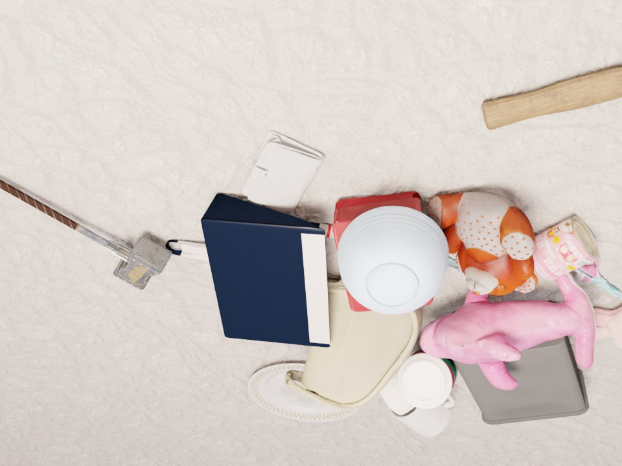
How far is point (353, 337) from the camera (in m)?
0.918
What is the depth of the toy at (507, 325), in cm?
88.0
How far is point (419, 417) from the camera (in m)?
1.119
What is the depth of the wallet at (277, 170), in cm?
80.2
